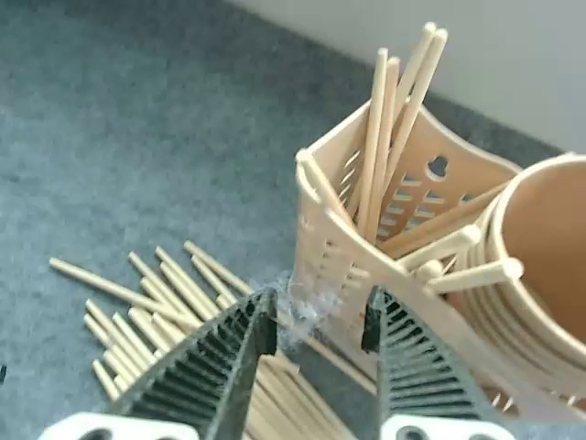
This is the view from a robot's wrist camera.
Could you estimate how far point (363, 363) is from the camera in mm? Return JSON. -> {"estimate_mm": 279}
What distance separates point (283, 49) from the camera in mm? Return JSON. -> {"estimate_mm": 438}
What depth does the camera see point (140, 408) at in mm? Return JSON. -> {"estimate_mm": 79}
